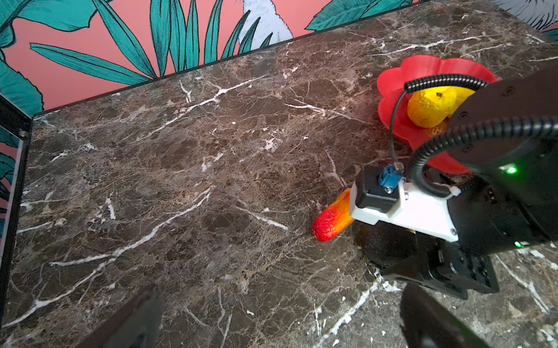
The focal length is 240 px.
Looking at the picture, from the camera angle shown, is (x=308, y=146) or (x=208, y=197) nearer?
(x=208, y=197)

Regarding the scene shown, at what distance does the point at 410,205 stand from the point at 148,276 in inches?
12.92

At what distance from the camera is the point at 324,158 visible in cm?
41.2

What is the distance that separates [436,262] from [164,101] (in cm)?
50.7

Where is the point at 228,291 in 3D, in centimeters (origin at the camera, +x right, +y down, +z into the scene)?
(-6.5, 13.9, 32.2)

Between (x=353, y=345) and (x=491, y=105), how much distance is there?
0.893ft

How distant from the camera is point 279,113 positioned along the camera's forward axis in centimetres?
46.4

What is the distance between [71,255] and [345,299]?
375 millimetres

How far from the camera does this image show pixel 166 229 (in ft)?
1.183

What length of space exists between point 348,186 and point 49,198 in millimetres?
471

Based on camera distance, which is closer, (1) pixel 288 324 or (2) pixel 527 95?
(2) pixel 527 95

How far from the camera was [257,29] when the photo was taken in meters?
0.535

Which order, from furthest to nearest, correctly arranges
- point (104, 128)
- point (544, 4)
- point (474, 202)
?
point (544, 4) → point (104, 128) → point (474, 202)

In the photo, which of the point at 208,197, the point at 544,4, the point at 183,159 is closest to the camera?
the point at 208,197

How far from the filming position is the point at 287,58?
0.546m

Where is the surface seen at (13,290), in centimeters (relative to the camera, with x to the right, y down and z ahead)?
(-34.6, 14.1, 33.0)

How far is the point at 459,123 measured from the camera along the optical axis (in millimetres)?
159

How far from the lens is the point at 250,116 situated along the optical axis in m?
0.462

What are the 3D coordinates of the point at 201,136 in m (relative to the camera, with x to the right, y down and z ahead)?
(-0.142, -0.066, 0.442)

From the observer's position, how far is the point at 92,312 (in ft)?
1.034

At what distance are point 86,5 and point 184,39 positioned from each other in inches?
6.25

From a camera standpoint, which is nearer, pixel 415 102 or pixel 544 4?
pixel 415 102

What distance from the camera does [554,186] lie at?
0.146m
